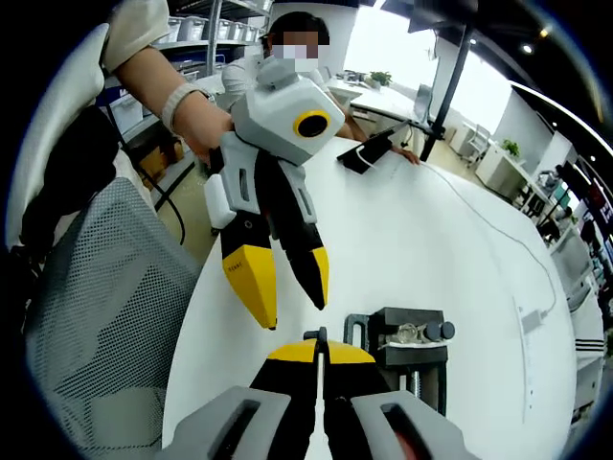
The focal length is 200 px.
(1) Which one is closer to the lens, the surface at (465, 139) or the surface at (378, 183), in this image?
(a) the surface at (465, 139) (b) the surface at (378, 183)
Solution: b
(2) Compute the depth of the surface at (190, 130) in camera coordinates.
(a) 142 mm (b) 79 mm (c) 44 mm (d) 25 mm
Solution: a
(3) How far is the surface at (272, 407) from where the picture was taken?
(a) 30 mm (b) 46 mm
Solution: b
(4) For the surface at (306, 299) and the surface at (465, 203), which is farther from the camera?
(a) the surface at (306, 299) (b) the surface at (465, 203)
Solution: b
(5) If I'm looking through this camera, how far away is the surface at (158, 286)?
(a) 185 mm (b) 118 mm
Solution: a
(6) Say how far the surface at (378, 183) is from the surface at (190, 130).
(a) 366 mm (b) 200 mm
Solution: a
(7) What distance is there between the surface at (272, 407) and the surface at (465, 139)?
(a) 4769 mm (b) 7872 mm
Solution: a
